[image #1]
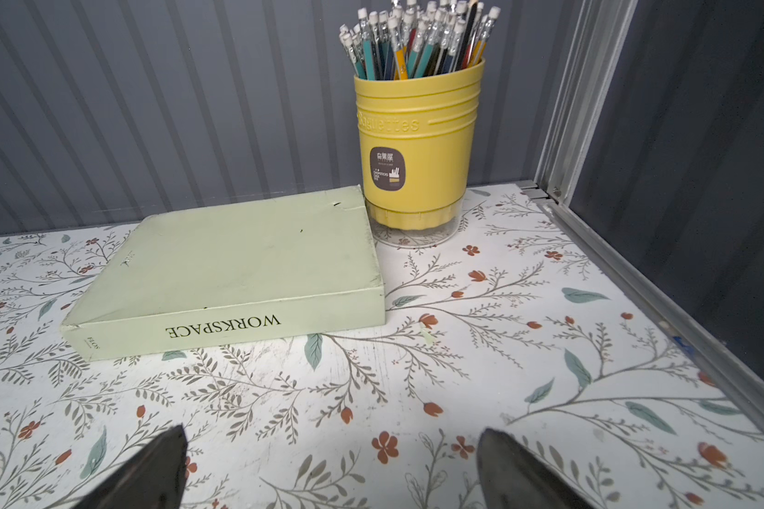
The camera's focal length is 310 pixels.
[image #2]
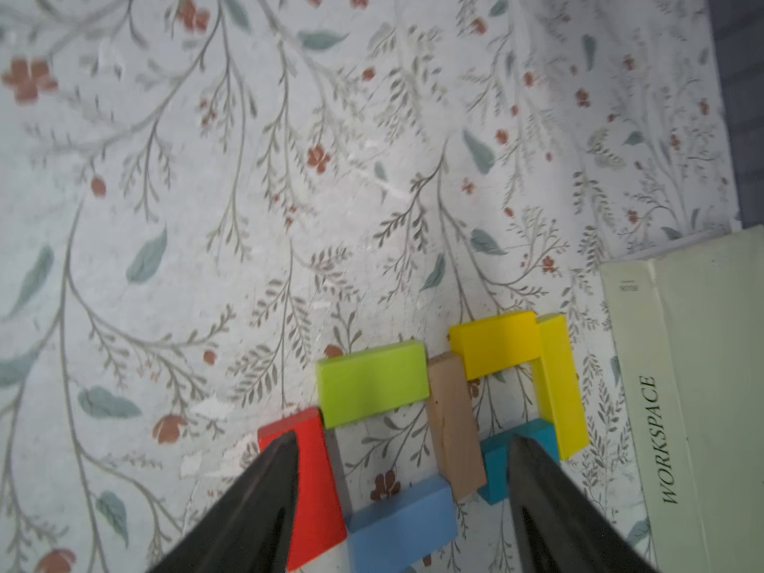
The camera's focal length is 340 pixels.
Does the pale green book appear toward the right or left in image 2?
right
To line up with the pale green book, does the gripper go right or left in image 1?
left
